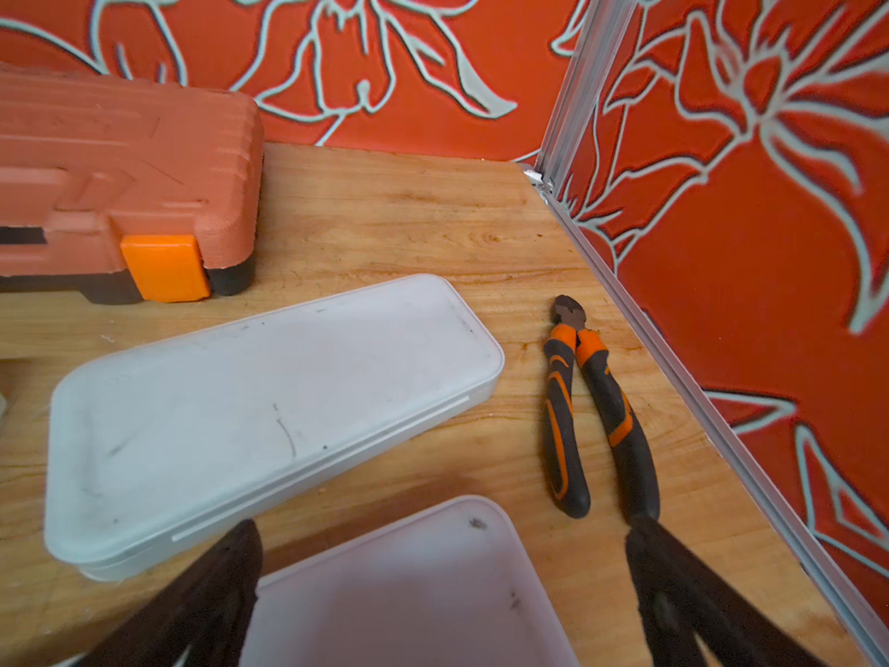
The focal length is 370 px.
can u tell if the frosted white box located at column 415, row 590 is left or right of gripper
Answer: left
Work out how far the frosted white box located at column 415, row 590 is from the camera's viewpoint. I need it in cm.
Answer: 13.7 cm
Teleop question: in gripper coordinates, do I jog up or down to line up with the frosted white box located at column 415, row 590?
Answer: down
